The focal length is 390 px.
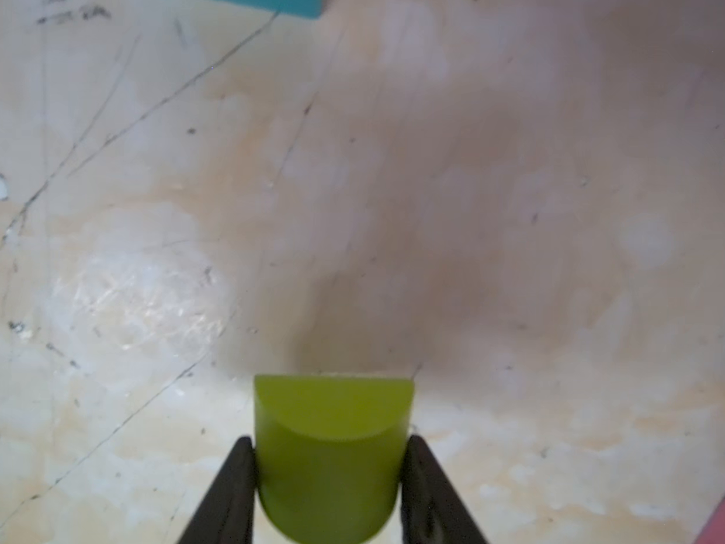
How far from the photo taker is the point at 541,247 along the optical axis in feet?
0.381

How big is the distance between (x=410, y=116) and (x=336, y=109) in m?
0.019

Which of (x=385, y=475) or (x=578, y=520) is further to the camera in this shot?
(x=578, y=520)

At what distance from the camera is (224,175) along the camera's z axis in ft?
0.310

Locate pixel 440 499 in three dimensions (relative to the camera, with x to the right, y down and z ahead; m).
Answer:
(0.014, 0.040, 0.080)

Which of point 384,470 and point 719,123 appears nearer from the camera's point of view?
point 384,470

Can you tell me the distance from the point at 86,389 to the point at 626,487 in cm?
17.6

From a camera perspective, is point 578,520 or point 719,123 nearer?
point 719,123

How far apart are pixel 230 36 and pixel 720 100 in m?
0.125

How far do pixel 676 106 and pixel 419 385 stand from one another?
3.81 inches

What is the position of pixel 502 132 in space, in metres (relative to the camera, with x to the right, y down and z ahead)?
(0.035, -0.034, 0.104)

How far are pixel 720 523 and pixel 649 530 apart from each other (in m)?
0.022

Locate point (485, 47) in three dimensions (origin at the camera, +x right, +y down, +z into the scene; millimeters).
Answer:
(29, -51, 96)

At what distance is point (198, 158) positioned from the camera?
92mm

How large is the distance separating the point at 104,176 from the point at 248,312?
0.049 meters

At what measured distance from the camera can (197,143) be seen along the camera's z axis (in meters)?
0.091

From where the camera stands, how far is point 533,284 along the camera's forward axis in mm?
120

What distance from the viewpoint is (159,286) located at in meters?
0.101

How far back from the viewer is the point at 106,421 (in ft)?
0.365

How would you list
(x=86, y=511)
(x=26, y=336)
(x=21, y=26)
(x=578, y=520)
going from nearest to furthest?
(x=21, y=26), (x=26, y=336), (x=86, y=511), (x=578, y=520)

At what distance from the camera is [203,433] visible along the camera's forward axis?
4.63 inches

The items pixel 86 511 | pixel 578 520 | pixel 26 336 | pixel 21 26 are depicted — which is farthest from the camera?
pixel 578 520

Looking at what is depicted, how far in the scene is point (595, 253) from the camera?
0.120m
